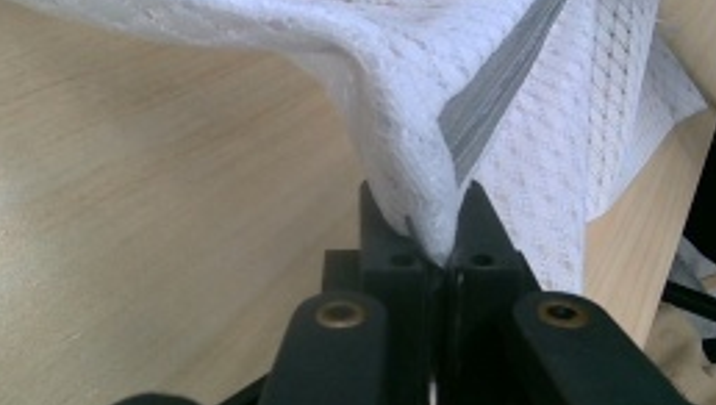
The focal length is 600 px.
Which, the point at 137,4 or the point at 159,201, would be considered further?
the point at 159,201

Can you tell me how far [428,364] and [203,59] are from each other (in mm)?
92

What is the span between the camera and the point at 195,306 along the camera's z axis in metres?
0.121

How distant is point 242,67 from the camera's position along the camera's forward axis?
0.147 metres

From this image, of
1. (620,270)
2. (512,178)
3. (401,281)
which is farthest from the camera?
(620,270)

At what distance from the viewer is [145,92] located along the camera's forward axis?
0.128 m

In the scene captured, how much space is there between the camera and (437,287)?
8.4cm

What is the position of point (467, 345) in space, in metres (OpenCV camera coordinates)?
(0.014, 0.019, 0.079)

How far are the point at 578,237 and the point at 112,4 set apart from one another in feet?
0.492

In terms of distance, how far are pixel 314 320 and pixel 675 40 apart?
0.367 metres

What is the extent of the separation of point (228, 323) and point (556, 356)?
0.253 feet

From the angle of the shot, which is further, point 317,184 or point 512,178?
point 512,178

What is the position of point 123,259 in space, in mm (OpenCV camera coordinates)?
(-44, 11, 115)

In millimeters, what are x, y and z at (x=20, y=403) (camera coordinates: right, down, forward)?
(-54, 32, 97)

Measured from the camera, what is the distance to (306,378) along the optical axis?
0.202ft

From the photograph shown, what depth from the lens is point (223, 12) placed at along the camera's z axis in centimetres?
8.4

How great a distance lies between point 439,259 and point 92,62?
8.4 centimetres

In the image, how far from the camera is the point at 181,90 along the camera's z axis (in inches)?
5.28

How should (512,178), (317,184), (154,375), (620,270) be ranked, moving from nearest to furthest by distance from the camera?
(154,375)
(317,184)
(512,178)
(620,270)

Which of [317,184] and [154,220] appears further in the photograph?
[317,184]

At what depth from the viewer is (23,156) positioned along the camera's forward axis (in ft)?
0.357

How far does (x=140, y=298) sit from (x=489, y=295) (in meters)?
0.069

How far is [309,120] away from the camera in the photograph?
6.09 inches
